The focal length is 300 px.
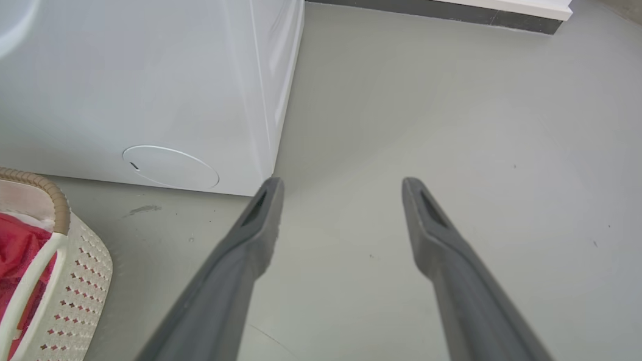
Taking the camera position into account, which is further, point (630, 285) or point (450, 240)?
point (630, 285)

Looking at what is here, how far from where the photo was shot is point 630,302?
414mm

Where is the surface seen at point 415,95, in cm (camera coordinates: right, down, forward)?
(20.0, -18.1, 61.7)

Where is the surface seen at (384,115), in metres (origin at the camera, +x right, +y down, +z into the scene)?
(0.125, -0.129, 0.584)

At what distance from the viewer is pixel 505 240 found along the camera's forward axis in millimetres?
461

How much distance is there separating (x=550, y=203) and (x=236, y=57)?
553 mm

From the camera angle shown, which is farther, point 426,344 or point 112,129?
point 426,344

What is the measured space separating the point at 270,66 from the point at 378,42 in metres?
0.439

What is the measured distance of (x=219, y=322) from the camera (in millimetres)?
65

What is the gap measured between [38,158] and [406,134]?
1.840 ft

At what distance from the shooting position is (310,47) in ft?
2.239

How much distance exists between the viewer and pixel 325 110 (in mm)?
585

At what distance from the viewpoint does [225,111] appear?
0.284 metres

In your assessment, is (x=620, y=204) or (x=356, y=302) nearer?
(x=356, y=302)

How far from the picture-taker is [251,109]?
295mm

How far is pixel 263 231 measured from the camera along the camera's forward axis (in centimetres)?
8.7

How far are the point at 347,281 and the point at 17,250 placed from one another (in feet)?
1.259

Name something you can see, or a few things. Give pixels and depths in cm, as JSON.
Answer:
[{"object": "dark skirting strip", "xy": [435, 10], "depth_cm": 74.6}, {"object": "round cover", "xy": [171, 167], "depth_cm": 38.7}]
